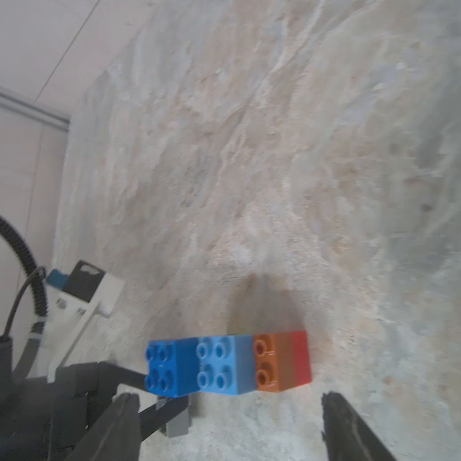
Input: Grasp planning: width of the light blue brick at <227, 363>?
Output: 3.7 cm.
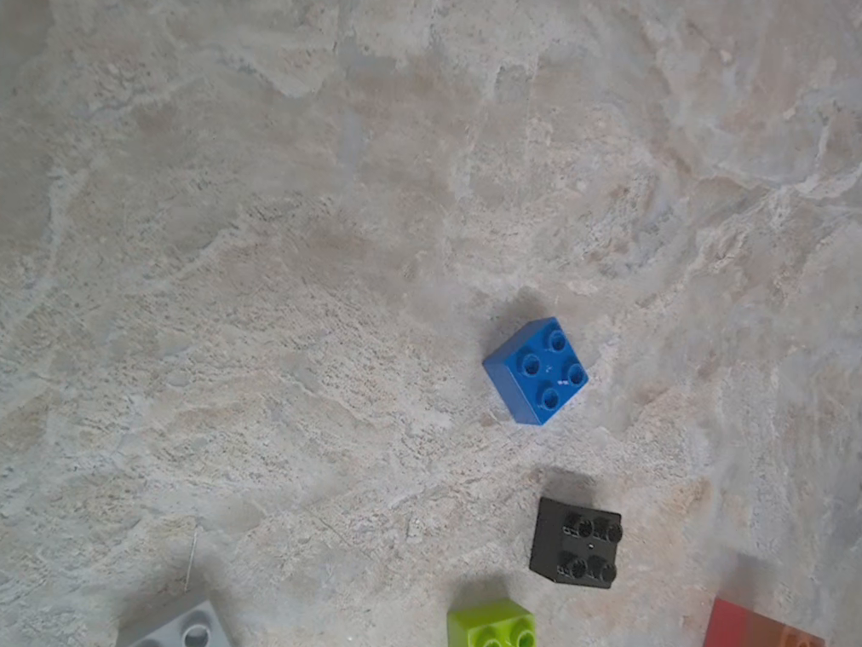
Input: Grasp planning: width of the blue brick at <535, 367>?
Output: 3.5 cm.
